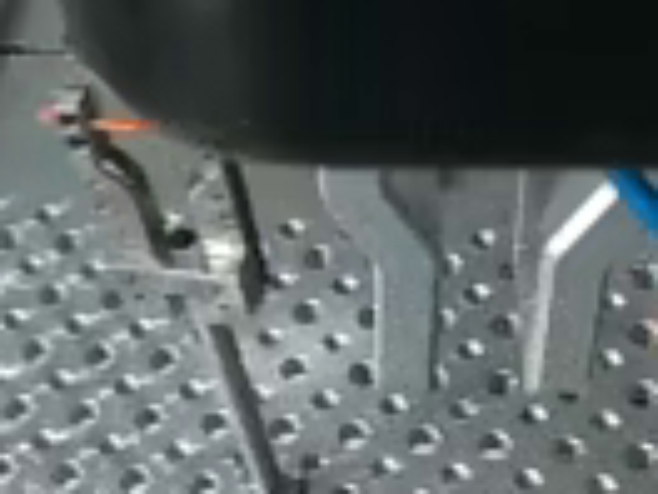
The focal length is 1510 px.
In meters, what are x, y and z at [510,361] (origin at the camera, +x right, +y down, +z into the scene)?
(0.052, 0.033, 0.432)

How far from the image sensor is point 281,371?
0.442 m

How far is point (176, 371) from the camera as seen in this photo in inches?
17.56

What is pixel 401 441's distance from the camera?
42.3 cm

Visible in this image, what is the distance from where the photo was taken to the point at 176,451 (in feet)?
1.422

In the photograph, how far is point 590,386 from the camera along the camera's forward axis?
0.424m

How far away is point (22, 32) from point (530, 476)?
246 millimetres

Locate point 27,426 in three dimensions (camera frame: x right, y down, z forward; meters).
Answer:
(-0.088, 0.052, 0.442)

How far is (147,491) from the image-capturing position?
425 mm

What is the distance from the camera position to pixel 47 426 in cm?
44.1

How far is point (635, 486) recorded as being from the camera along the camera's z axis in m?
0.405

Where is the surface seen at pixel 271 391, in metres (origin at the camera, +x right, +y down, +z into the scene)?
(-0.017, 0.042, 0.440)

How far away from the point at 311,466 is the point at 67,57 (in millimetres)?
183

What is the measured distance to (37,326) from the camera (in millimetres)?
462
